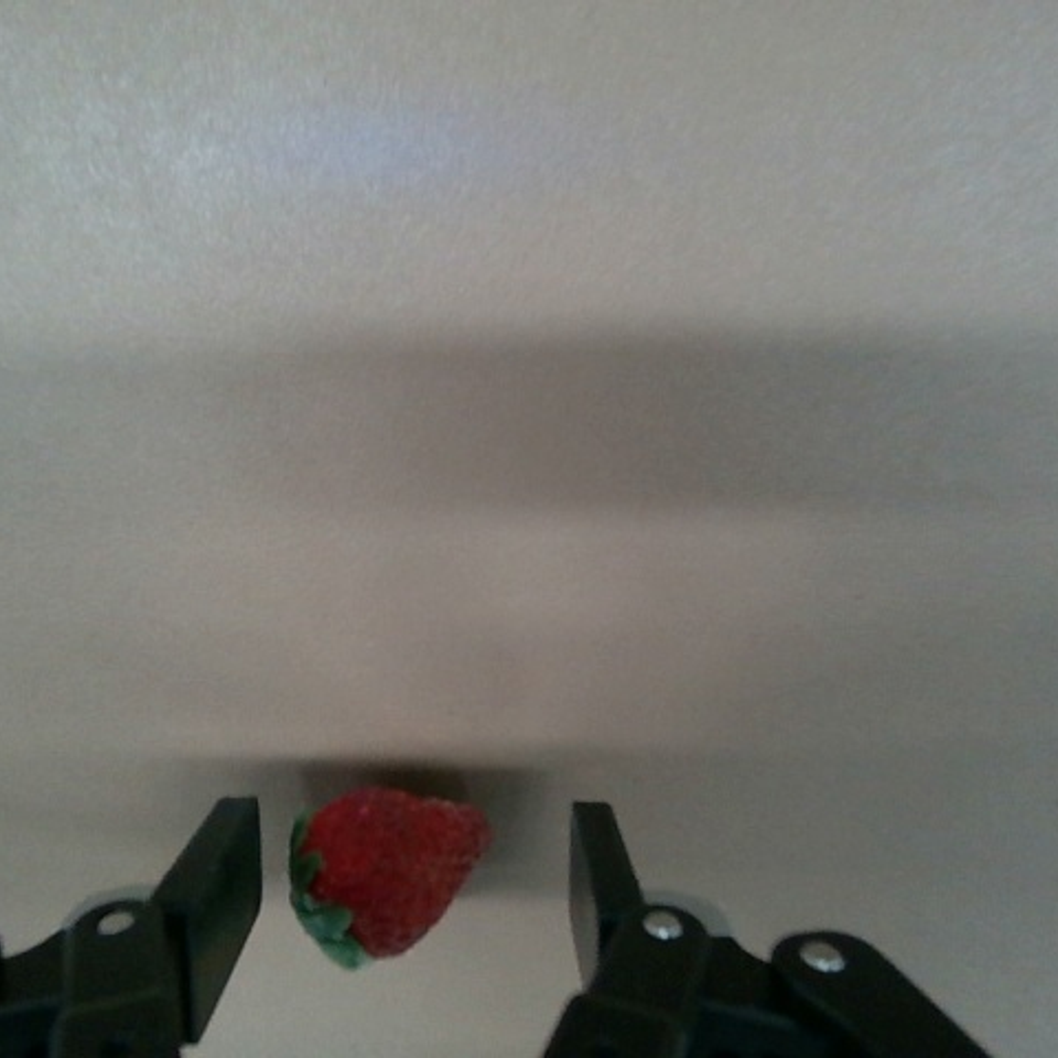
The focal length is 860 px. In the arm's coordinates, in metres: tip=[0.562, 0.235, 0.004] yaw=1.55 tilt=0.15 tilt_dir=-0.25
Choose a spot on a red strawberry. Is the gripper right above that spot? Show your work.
Red strawberry: at (380, 860)
Going straight down, the gripper lands at: (421, 842)
Error right in the picture ≈ -0.006 m
Error up in the picture ≈ 0.006 m (as if seen from straight overhead; perspective puts the point's pixel below the landing spot)
Picture right, in the arm's axes = (cos(yaw), sin(yaw)) = (cos(1.55), sin(1.55)) = (0.021, 1.000)
Picture up, in the arm's axes = (-sin(yaw), cos(yaw)) = (-1.000, 0.021)
Move = error right × picture right + error up × picture up = -0.006 × (0.021, 1.000) + 0.006 × (-1.000, 0.021) = (-0.006, -0.006) m
Target = tip + move = (0.562, 0.235) + (-0.006, -0.006) = (0.556, 0.229) m
Distance to move = √((-0.006)² + (-0.006)²) = 0.008 m
Lined up (within 0.02 m)? 0.008 < 0.02, so yes
